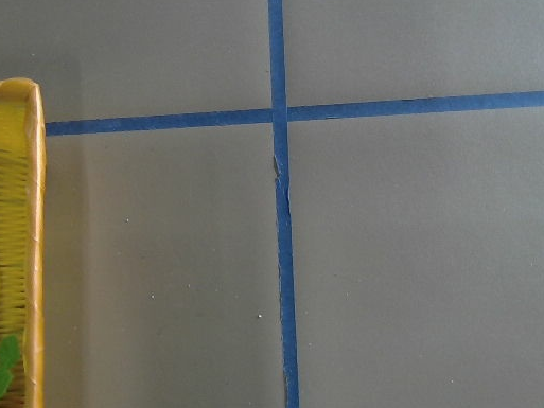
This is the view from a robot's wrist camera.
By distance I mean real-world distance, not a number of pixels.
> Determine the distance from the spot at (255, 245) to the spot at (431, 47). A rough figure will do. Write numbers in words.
Nineteen centimetres.
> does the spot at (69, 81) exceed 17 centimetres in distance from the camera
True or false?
True.
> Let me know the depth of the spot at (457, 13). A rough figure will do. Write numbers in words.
Thirty-four centimetres.
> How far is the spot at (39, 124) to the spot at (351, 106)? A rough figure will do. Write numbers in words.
Twenty centimetres.
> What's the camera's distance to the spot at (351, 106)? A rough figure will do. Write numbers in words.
Thirty-four centimetres.
